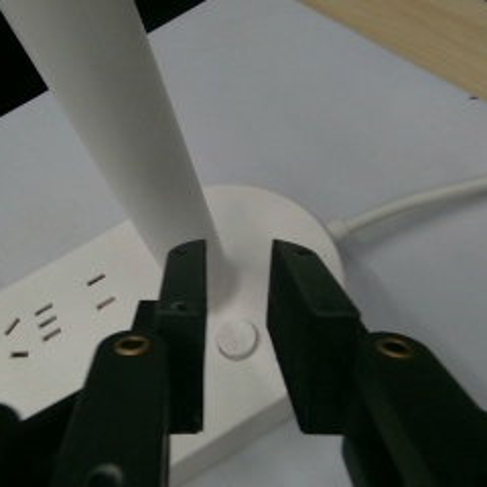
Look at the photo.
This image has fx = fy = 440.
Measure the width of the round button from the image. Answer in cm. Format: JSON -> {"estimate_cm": 1.4}
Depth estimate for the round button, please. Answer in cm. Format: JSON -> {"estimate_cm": 15.4}
